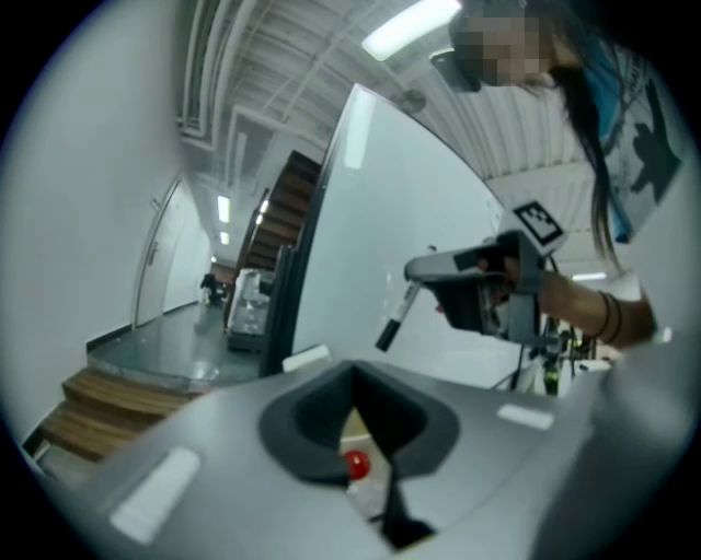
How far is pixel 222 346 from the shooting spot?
1786 mm

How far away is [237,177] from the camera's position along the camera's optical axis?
1994mm

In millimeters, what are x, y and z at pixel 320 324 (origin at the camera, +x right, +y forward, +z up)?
(-44, 230, -64)

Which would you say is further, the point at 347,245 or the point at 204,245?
the point at 204,245

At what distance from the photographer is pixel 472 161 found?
148.5cm

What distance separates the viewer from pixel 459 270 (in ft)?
0.46

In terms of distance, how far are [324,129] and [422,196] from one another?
76.21 inches

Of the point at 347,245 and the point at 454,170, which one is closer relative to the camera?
the point at 347,245

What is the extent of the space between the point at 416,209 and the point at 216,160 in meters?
2.87

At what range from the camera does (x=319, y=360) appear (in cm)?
17.4

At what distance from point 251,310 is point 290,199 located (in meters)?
1.66

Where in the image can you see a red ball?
(358, 465)

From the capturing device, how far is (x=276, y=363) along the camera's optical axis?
193mm

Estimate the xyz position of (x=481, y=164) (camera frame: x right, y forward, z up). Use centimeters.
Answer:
(161.5, 148.1, 143.9)

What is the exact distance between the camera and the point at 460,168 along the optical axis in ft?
1.62

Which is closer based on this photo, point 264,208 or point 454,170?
point 454,170

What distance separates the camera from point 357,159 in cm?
29.2

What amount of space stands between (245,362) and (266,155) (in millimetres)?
2491
